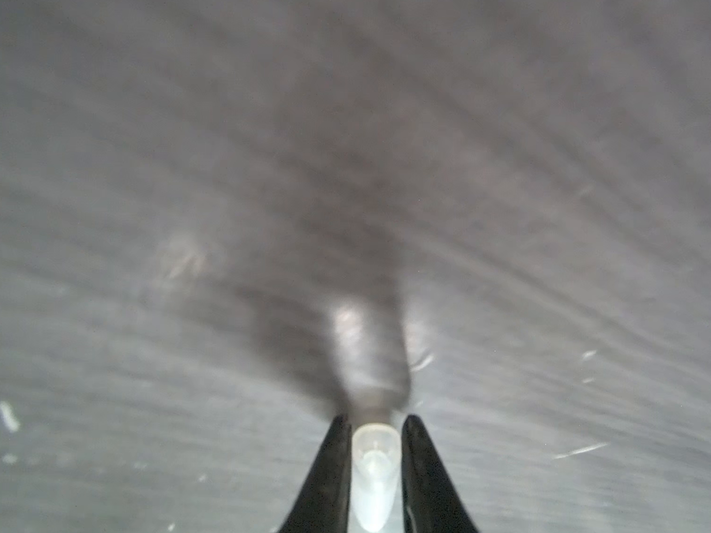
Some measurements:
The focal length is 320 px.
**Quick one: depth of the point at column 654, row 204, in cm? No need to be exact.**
It's roughly 7 cm from the lens.

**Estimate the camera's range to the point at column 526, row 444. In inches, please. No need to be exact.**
I'd estimate 5 in.

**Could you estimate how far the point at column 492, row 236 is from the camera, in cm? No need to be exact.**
Somewhere near 7 cm.

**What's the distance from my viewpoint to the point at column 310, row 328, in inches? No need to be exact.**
The camera is 3 in from the point at column 310, row 328.

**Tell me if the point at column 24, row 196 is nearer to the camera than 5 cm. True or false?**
False

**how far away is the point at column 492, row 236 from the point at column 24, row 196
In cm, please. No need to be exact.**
My estimate is 9 cm.

